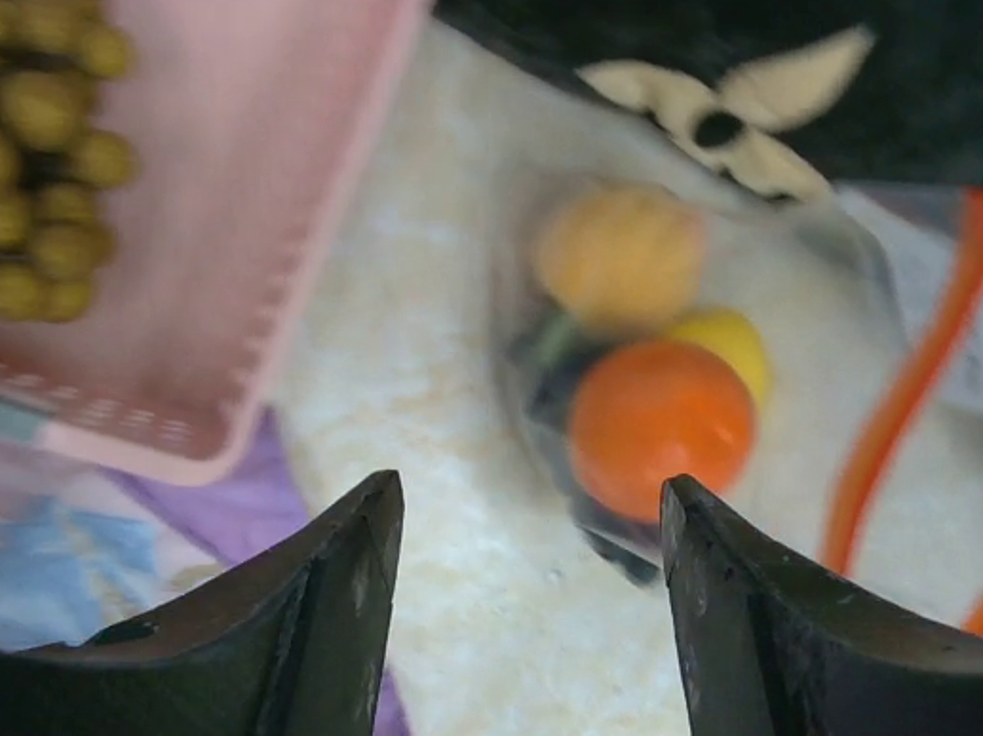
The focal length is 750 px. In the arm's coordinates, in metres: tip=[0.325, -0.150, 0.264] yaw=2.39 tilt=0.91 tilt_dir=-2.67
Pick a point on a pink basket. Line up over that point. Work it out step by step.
Pink basket: pixel (272, 40)
Spot straight below the gripper: (345, 422)
Error right in the picture ≈ -0.034 m
Error up in the picture ≈ 0.184 m
Picture right, in the arm's axes = (cos(yaw), sin(yaw)) = (cos(2.39), sin(2.39)) = (-0.731, 0.683)
Picture up, in the arm's axes = (-sin(yaw), cos(yaw)) = (-0.683, -0.731)
Move = error right · picture right + error up · picture up = -0.034 · (-0.731, 0.683) + 0.184 · (-0.683, -0.731) = (-0.101, -0.158) m
Target = tip + move = (0.325, -0.150) + (-0.101, -0.158) = (0.224, -0.308) m
Distance to move = √((-0.101)² + (-0.158)²) = 0.188 m
Lined up already (within 0.02 m)? 0.188 ≥ 0.02, so no
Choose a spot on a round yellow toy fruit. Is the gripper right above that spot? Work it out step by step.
Round yellow toy fruit: pixel (723, 331)
Spot straight below the gripper: (345, 422)
Error right in the picture ≈ 0.173 m
Error up in the picture ≈ 0.046 m
Picture right, in the arm's axes = (cos(yaw), sin(yaw)) = (cos(2.39), sin(2.39)) = (-0.731, 0.683)
Picture up, in the arm's axes = (-sin(yaw), cos(yaw)) = (-0.683, -0.731)
Move = error right · picture right + error up · picture up = 0.173 · (-0.731, 0.683) + 0.046 · (-0.683, -0.731) = (-0.158, 0.085) m
Target = tip + move = (0.325, -0.150) + (-0.158, 0.085) = (0.167, -0.065) m
Distance to move = √((-0.158)² + 0.085²) = 0.179 m
Lined up (within 0.02 m)? 0.179 ≥ 0.02, so no
